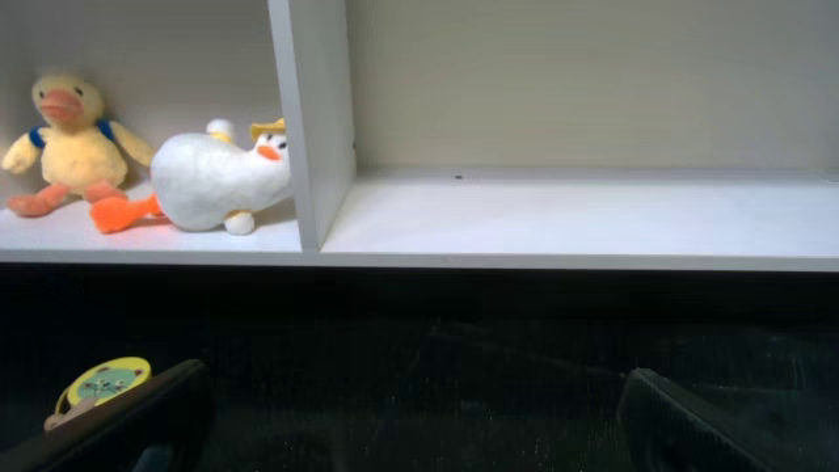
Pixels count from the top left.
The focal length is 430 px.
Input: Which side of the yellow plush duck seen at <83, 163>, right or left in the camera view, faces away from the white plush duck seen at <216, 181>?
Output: left
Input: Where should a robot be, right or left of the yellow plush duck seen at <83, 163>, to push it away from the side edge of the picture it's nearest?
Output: left
